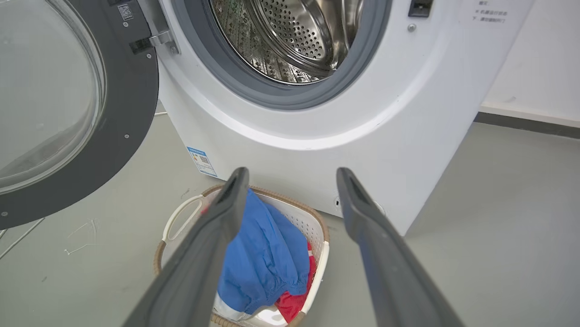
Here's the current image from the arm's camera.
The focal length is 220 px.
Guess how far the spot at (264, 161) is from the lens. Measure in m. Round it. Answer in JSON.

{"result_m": 0.53}

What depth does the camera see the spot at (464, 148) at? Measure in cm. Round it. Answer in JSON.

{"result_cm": 74}

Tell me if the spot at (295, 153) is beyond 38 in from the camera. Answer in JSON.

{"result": false}

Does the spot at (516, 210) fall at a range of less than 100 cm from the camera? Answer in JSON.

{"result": true}

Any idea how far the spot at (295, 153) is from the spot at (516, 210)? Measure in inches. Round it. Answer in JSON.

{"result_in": 25}

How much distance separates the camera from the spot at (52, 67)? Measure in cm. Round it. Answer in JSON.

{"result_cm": 31}

